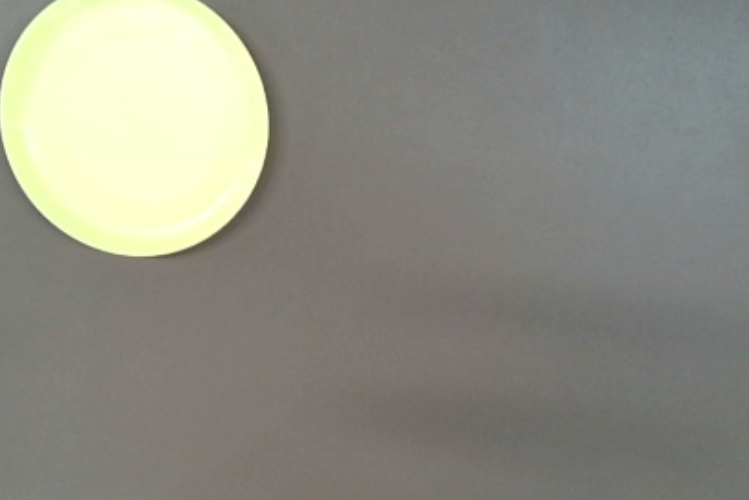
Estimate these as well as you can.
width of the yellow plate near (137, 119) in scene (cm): 18.8
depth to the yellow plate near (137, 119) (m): 0.507
